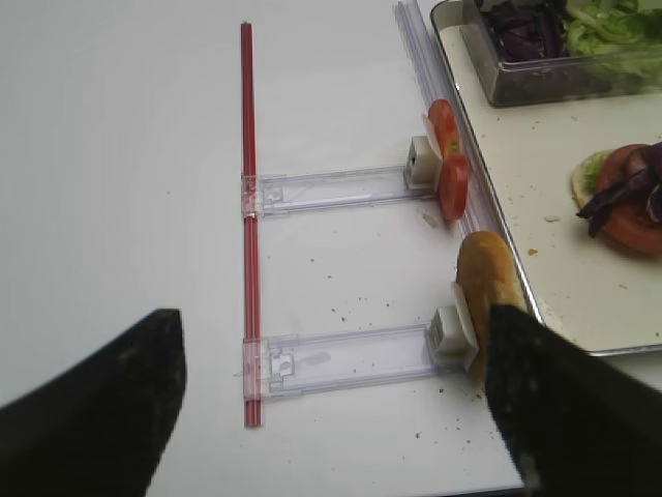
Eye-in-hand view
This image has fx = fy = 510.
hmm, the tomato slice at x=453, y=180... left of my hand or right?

Right

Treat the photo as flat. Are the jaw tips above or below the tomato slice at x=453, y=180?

Below

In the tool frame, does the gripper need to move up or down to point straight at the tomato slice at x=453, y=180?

Down

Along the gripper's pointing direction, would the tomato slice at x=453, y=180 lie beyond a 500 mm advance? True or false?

False

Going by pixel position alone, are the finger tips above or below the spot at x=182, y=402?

Above

